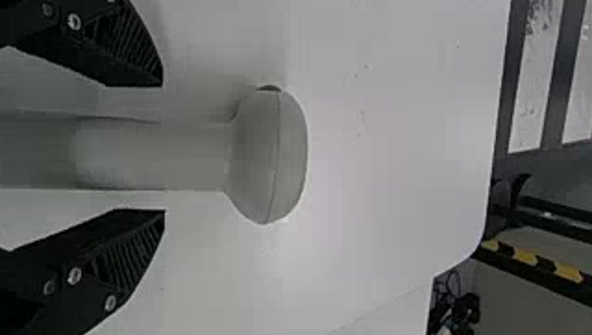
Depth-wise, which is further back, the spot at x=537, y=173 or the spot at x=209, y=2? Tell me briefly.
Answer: The spot at x=537, y=173, it's more distant.
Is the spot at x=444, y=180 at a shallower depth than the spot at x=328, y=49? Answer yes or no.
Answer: no
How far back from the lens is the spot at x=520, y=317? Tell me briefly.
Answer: About 199.2 cm from the camera.
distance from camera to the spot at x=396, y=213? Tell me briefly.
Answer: Around 36.1 cm.
